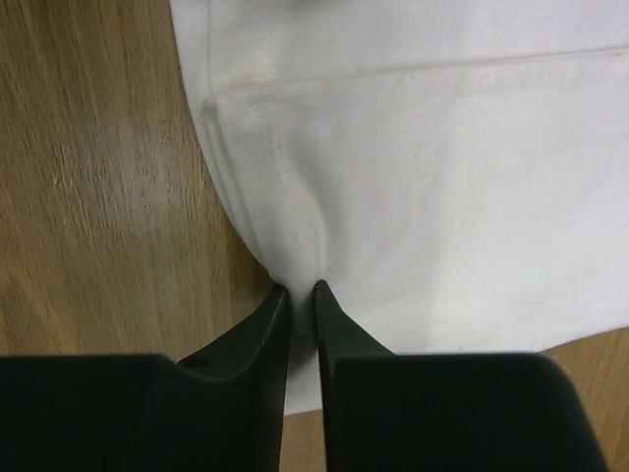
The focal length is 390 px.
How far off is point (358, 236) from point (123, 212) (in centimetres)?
8.3

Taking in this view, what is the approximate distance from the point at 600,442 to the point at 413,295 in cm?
17.8

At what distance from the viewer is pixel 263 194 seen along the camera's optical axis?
0.133 meters

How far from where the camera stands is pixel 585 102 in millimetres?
140

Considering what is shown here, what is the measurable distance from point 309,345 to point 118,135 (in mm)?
101

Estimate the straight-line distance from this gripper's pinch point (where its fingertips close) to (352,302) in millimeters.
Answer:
22

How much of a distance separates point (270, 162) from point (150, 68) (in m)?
0.046

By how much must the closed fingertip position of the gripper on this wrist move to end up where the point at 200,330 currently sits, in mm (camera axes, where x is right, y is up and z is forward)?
(-41, -18, 5)

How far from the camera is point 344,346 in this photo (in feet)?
0.275

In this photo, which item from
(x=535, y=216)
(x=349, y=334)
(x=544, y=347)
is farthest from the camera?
(x=544, y=347)

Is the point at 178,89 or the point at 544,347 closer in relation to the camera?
the point at 178,89

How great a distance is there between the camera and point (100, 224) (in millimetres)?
132

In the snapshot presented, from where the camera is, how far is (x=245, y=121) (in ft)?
0.406

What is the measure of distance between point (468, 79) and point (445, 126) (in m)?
0.017

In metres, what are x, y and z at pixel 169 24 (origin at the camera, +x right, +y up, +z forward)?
(-0.044, 0.063, 0.113)

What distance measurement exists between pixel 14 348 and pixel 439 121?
17.8cm

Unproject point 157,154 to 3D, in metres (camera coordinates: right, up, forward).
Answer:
(-0.053, 0.027, 0.126)

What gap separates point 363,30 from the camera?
120 mm

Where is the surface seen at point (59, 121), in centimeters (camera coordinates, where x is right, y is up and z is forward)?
(-8.0, 3.6, 11.8)

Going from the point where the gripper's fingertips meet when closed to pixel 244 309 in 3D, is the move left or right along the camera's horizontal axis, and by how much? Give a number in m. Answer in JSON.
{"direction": "left", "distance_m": 0.023}

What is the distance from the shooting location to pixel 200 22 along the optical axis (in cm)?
11.3

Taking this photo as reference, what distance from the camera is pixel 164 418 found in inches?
1.50

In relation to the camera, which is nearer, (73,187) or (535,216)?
(73,187)

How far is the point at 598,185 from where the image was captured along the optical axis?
155 mm

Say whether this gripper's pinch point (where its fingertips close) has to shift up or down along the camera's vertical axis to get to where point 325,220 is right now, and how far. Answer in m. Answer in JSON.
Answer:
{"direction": "up", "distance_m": 0.026}

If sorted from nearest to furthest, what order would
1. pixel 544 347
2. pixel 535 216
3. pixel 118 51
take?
pixel 118 51 < pixel 535 216 < pixel 544 347

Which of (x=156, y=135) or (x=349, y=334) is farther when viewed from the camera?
(x=156, y=135)
